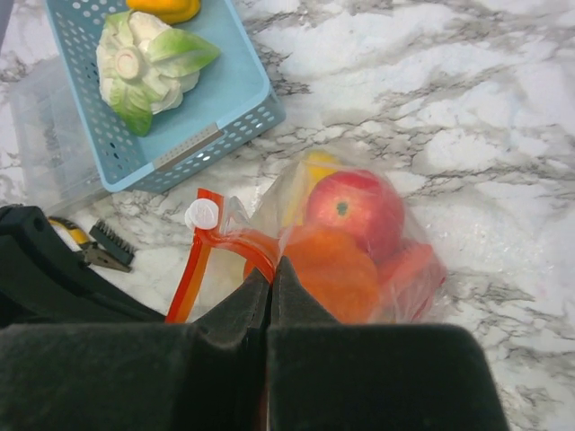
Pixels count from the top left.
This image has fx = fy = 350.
Okay, the point at (107, 67) versus the point at (27, 251): which one's closer to the camera?

point at (27, 251)

what depth is the point at (105, 61) at
Use centimeters. Digits only.

40.1

How far away does the point at (65, 148) sit from the point where this was shot? Use centimeters. Digits only.

46.2

What is the distance between the point at (477, 51) and the point at (65, 148), measured point to point? Use centimeters. Digits only.

50.6

quick check: the point at (477, 51) or the point at (250, 417) closer to cam?

point at (250, 417)

If I'm looking through this camera, how far away is the point at (407, 131)? Use centimeters. Digits only.

36.8

